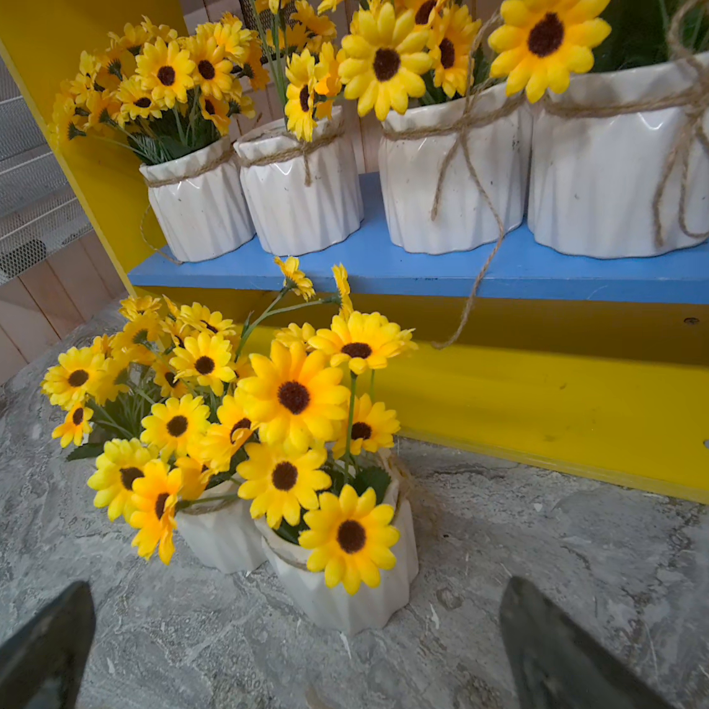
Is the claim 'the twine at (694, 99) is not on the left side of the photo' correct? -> yes
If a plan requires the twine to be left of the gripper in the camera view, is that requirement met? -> no
